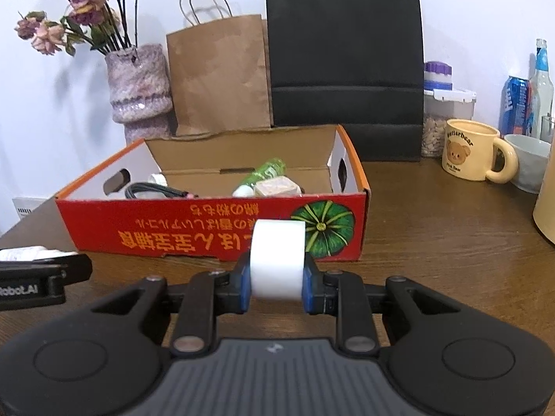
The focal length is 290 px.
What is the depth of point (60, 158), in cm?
74.0
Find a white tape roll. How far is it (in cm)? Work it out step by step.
Position in the image: (278, 242)
Endpoints: (250, 258), (303, 260)
Size in pixels = sqrt((303 - 250)^2 + (260 - 258)^2) = 53 px
True size ≈ 2.2 cm
Depth = focal length * true size / size in pixels = 290 * 2.2 / 53 = 12.0 cm
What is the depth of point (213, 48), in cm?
49.2
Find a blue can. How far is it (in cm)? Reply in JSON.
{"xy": [514, 116], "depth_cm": 44.7}
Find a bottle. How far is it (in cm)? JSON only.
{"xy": [274, 168], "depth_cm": 39.3}
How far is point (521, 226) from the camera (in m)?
0.259
